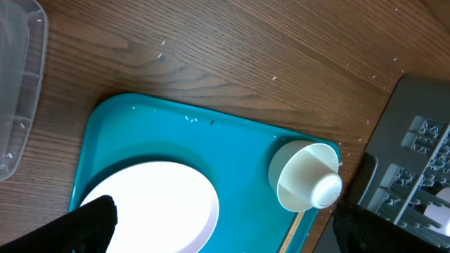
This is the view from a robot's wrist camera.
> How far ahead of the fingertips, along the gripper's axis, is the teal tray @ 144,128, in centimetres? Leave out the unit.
17.8
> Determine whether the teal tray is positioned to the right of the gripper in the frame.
No
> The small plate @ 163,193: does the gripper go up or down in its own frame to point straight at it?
down
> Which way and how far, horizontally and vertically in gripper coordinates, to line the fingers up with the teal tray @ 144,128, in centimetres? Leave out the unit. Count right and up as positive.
[-9.9, -5.2]
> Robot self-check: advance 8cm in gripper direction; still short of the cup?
Yes
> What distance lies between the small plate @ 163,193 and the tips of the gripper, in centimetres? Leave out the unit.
23.3
